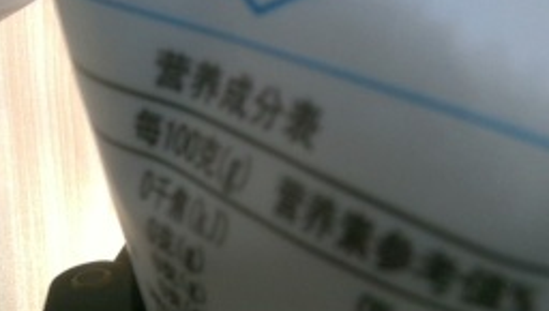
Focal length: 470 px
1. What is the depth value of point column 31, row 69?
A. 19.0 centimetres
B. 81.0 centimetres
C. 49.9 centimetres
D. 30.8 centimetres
A
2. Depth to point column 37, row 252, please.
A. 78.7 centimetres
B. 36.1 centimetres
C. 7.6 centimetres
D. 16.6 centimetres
D
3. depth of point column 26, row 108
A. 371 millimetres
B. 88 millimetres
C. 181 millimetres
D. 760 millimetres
C
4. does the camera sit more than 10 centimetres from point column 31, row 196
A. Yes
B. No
A
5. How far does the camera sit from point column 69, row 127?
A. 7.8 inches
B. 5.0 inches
A
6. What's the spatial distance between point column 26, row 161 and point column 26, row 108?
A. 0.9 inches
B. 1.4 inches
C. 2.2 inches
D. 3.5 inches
A
